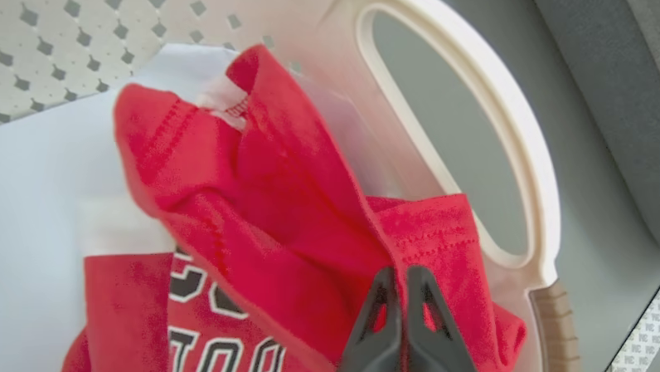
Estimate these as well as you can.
> how far is it the spot at (634, 38) to the red jersey at (252, 204)
Roughly is fine.
~11 inches.
> How far is the red jersey at (252, 204) from me, looking through this camera? Roughly is fine.
~6 inches.
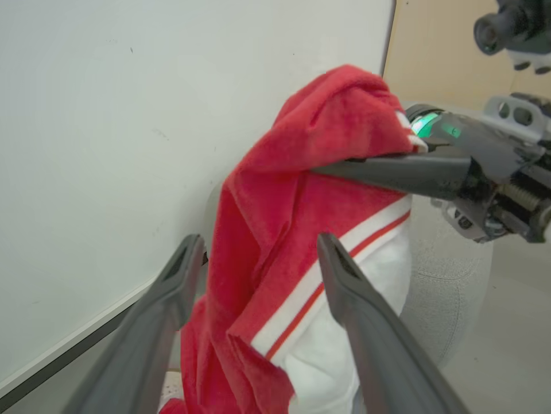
> how far is it the clothing at (306, 176) to the spot at (483, 336)
Roughly is fine.
~33 inches.
> How far is the spot at (483, 336) from me, looking through this camera? Roughly is fine.
~28 inches.
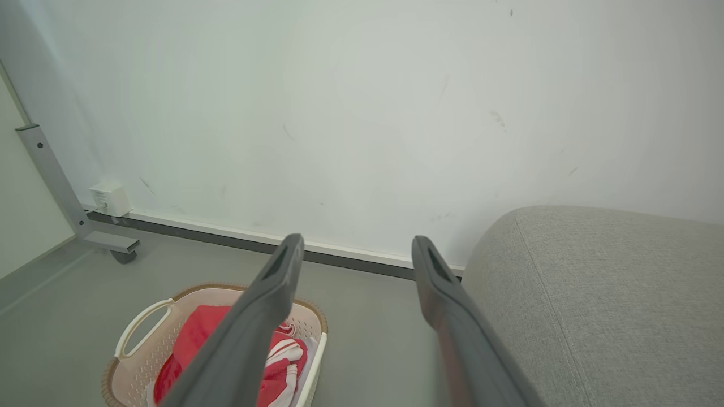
> how far is it the basket at (133, 376) to the seat at (600, 294)
Roughly is fine.
~25 inches.
> How far is the basket at (133, 376) from me, looking through this camera? Roughly is fine.
~16 inches.
